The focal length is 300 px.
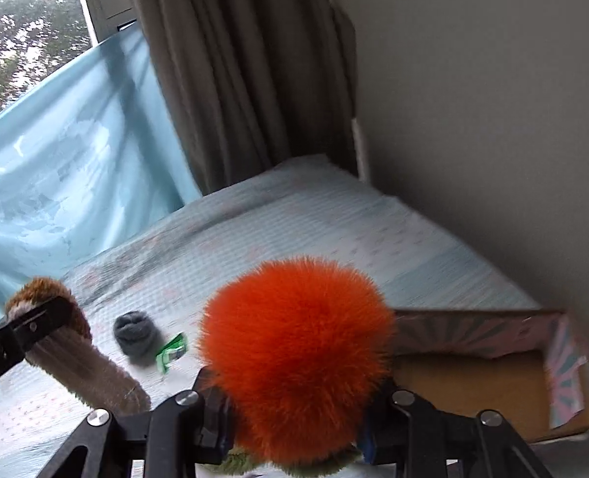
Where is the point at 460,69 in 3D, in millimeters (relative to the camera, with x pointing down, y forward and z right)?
(-373, 499, 353)

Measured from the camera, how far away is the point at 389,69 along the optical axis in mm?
696

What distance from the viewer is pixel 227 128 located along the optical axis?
827mm

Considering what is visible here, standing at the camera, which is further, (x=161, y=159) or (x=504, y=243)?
(x=161, y=159)

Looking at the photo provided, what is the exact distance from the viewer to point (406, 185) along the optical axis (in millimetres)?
841

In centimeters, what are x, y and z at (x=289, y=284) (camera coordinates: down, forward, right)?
(1.4, 9.6, -0.2)

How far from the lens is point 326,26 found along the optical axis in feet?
2.50

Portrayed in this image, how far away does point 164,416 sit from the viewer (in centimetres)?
6.4

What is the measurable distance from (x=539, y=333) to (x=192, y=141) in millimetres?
919

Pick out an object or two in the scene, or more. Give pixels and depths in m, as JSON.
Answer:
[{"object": "orange pompom", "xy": [296, 357], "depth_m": 0.077}, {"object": "bed", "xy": [341, 210], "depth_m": 0.692}, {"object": "open cardboard box", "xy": [478, 382], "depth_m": 0.320}]

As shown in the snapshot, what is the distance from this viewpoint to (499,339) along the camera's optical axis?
12.51 inches

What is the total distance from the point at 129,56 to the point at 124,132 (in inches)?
10.66

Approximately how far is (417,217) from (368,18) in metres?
0.57

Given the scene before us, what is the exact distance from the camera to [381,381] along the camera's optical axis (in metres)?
0.08

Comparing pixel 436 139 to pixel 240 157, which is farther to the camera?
pixel 240 157

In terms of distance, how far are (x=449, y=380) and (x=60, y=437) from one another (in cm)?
68.0

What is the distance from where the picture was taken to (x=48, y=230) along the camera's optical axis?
0.84 meters

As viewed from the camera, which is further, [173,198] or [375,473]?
[173,198]
